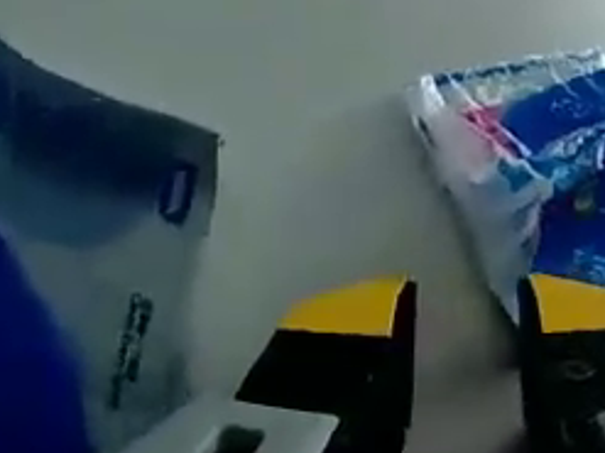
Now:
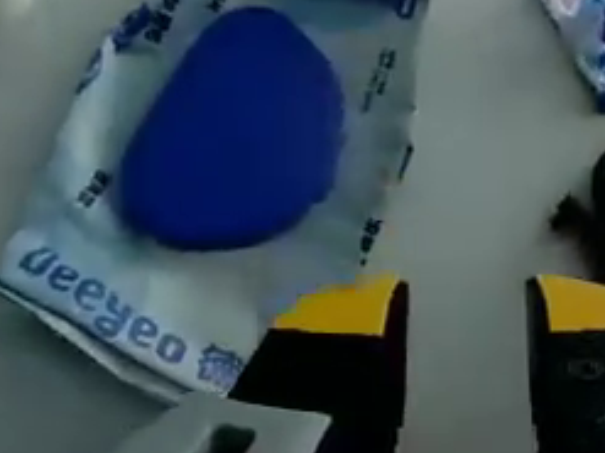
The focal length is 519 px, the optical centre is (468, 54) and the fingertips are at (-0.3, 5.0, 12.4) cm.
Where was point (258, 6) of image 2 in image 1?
out of view
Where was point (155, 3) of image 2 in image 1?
out of view
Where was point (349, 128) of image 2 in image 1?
[92, 436]
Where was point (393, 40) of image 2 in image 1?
[149, 274]
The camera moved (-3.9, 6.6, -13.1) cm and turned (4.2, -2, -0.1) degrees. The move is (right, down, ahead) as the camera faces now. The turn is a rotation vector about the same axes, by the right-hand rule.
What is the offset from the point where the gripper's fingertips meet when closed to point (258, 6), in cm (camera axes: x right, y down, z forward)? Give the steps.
In image 1: out of view, so can't triangulate
Depth: about 21.5 cm
Right of the camera: about -9.2 cm
Down from the camera: about -2.1 cm
From the fingertips = (right, down, depth) - fingertips = (-9.2, -2.1, 21.5) - (-0.3, 5.0, 12.4) = (-8.9, -7.1, 9.1) cm
Between the fingers? no
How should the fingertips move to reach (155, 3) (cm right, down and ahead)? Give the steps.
In image 1: out of view, so can't triangulate
Depth: about 19.3 cm
Right of the camera: about -13.4 cm
Down from the camera: about -2.2 cm
From the fingertips = (right, down, depth) - fingertips = (-13.4, -2.2, 19.3) - (-0.3, 5.0, 12.4) = (-13.1, -7.2, 6.9) cm
Between the fingers? no
